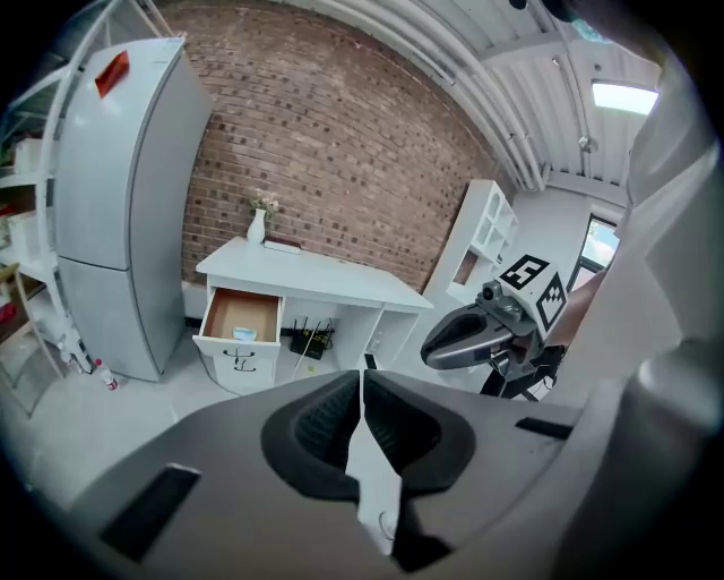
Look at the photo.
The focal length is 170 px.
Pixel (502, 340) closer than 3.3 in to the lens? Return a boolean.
False
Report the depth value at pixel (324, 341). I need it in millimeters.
Along the camera's viewing axis, pixel (324, 341) is 1668 mm out.
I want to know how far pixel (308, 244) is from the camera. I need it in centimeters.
In camera coordinates, pixel (308, 244) has a depth of 141.5 cm.
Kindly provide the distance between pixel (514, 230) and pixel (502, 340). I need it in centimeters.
From pixel (514, 230) to pixel (502, 340) it is 355.6 cm.
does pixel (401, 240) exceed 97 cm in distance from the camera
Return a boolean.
True
